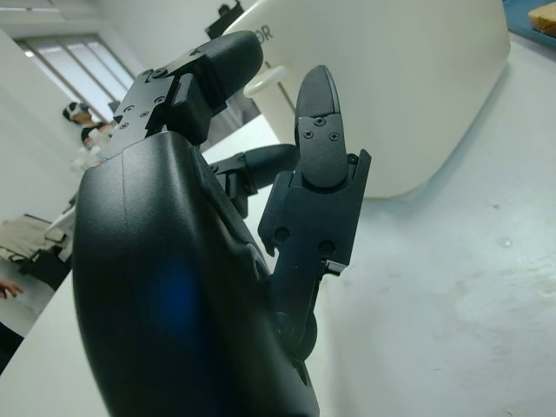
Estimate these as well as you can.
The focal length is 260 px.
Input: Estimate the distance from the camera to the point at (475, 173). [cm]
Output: 18.5cm.
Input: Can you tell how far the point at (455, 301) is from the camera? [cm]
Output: 13.8cm.
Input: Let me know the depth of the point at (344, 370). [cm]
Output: 14.4cm.
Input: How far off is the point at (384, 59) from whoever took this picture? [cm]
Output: 14.9cm.
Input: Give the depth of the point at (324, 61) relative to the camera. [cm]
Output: 15.3cm.
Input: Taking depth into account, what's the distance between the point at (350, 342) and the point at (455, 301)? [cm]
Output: 6.2cm.
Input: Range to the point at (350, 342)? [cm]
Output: 15.3cm.
